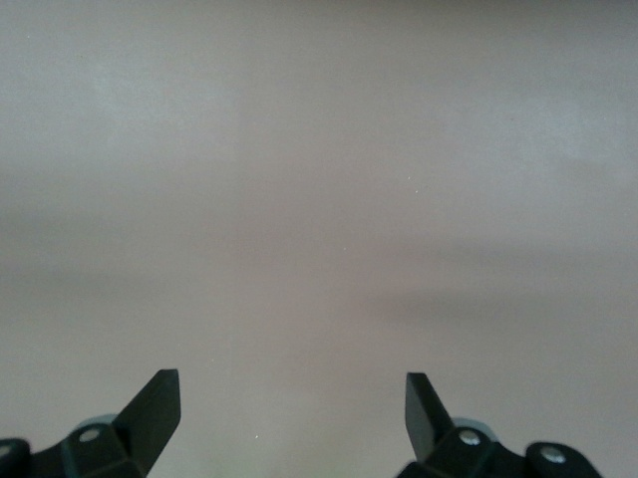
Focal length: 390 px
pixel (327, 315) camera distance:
601mm.
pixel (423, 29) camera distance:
514mm.
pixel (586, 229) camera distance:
574mm.
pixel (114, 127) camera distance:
537mm.
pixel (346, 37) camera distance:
516mm.
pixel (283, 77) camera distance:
526mm.
